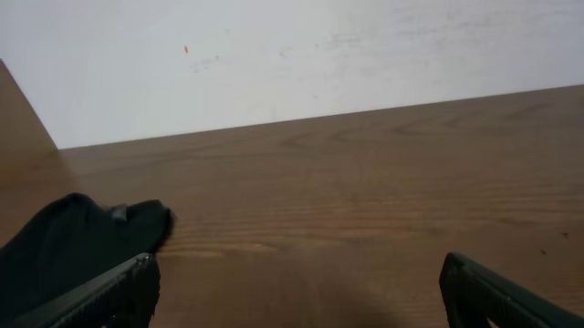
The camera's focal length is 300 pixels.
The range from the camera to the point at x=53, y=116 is 62 centimetres.
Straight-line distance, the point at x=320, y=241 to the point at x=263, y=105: 36 centimetres.
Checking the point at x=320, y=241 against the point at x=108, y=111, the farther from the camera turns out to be the point at x=108, y=111.
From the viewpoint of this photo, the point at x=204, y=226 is 37 centimetres away.
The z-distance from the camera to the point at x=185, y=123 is 63 centimetres.
